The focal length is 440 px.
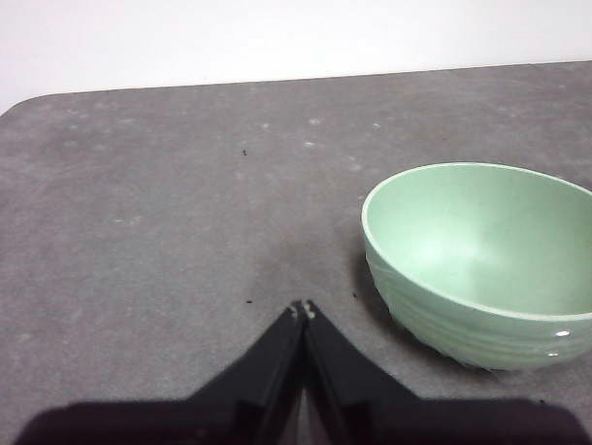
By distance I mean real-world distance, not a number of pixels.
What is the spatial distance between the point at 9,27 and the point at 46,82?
0.287 ft

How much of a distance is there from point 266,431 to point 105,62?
2.466ft

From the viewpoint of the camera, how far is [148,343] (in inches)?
10.80

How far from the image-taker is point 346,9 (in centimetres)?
70.7

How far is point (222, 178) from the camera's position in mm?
454

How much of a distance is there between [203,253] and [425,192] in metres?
0.175

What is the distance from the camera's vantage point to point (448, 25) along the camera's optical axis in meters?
0.740

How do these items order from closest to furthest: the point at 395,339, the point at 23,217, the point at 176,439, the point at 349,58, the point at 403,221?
the point at 176,439 → the point at 395,339 → the point at 403,221 → the point at 23,217 → the point at 349,58

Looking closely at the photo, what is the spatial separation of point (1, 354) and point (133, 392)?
0.094 m

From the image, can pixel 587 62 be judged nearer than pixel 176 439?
No

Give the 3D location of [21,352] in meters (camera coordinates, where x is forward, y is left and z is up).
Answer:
(0.272, 0.167, -0.079)

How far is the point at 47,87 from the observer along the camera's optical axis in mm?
714

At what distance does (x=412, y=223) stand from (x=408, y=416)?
259mm

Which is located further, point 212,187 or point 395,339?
point 212,187

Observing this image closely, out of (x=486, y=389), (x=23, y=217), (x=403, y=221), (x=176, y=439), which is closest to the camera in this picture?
(x=176, y=439)

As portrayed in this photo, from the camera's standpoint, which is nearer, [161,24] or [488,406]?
[488,406]

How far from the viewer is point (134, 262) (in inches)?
13.43

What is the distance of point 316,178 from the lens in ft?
1.473

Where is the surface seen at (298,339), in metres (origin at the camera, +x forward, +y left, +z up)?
(0.110, -0.001, -0.029)

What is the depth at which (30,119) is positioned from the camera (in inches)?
24.31

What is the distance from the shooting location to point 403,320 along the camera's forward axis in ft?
0.808

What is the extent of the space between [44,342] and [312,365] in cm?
24.4

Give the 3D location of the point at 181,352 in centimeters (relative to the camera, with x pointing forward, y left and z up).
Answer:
(26.8, 6.9, -7.8)
